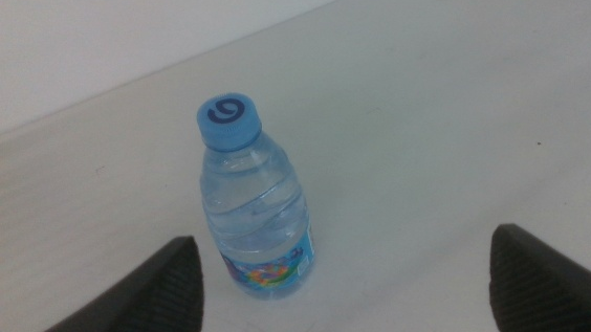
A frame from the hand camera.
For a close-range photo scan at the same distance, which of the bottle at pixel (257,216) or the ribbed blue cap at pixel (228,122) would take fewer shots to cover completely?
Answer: the ribbed blue cap
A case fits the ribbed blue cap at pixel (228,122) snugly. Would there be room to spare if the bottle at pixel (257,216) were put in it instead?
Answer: no
